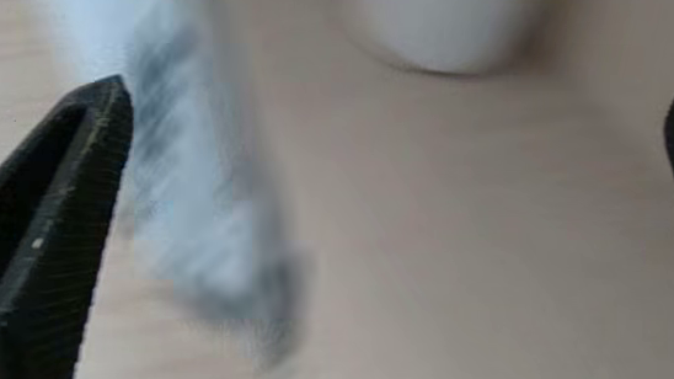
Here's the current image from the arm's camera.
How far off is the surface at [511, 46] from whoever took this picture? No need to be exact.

About 0.42 metres

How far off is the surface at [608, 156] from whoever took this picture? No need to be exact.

About 0.40 metres

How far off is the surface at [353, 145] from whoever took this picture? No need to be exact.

About 0.38 metres

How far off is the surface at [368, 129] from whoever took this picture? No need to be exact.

About 0.38 metres

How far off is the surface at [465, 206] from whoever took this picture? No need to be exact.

About 0.36 metres

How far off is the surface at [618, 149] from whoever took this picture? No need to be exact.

About 0.40 metres

